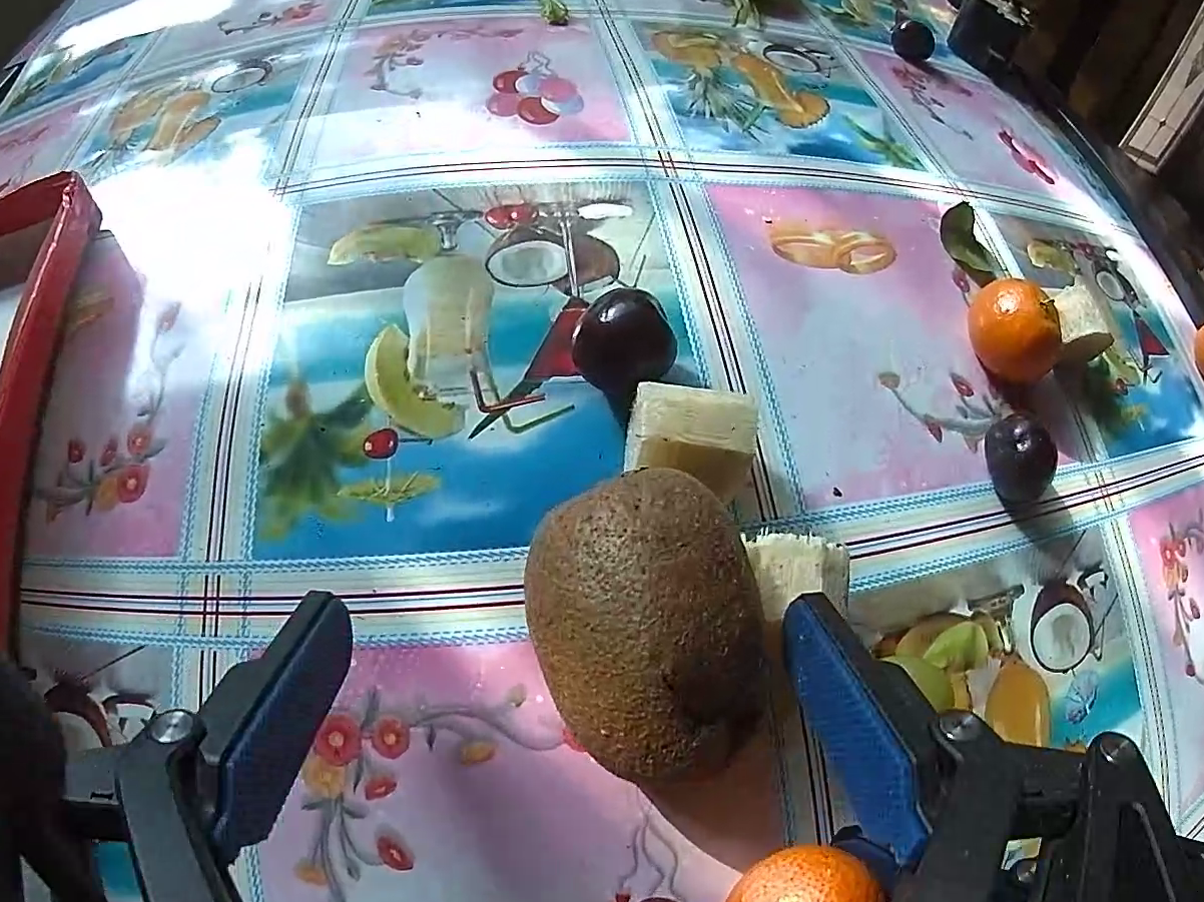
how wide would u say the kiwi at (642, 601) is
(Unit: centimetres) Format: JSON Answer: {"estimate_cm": 4.2}
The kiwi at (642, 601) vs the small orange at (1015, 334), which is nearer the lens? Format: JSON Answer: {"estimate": "kiwi"}
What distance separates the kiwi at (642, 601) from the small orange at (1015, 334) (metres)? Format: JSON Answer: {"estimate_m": 0.162}
